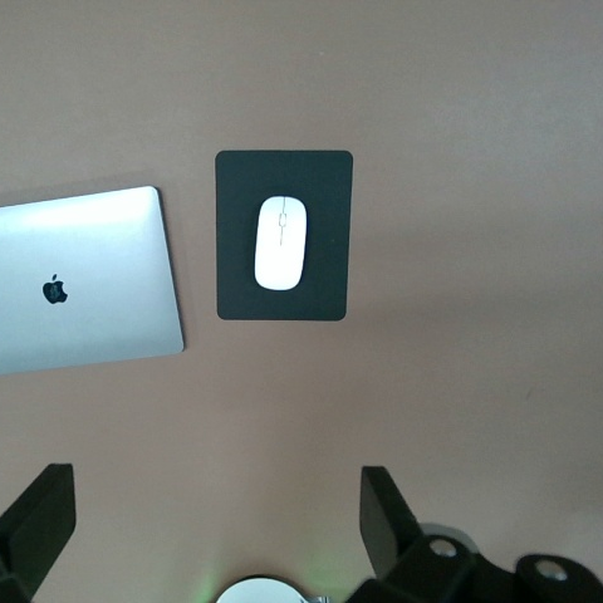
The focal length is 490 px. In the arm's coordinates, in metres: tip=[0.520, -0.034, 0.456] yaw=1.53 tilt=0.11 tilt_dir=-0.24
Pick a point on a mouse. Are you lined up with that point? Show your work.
Mouse: at (282, 241)
Where the gripper would land: (247, 285)
Gap right in the picture ≈ 0.043 m
Gap up in the picture ≈ 0.056 m
Picture right, in the arm's axes = (cos(yaw), sin(yaw)) = (cos(1.53), sin(1.53)) = (0.041, 0.999)
Picture up, in the arm's axes = (-sin(yaw), cos(yaw)) = (-0.999, 0.041)
Move = gap right × picture right + gap up × picture up = 0.043 × (0.041, 0.999) + 0.056 × (-0.999, 0.041) = (-0.054, 0.045) m
Goal = tip + move = (0.520, -0.034) + (-0.054, 0.045) = (0.466, 0.011) m
Distance to move = √((-0.054)² + 0.045²) = 0.070 m
Lined up (within 0.02 m)? 0.070 ≥ 0.02, so no
